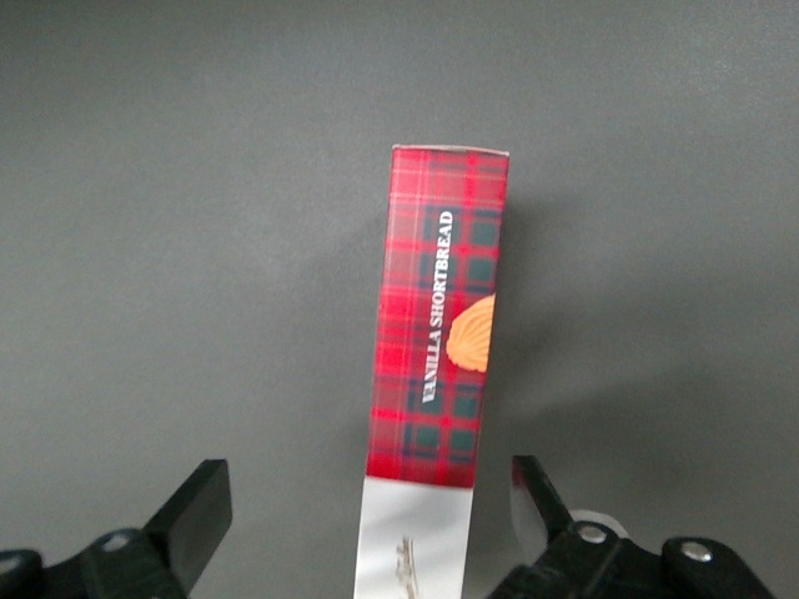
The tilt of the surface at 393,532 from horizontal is 3°.
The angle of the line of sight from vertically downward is 7°.
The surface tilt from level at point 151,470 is 0°.
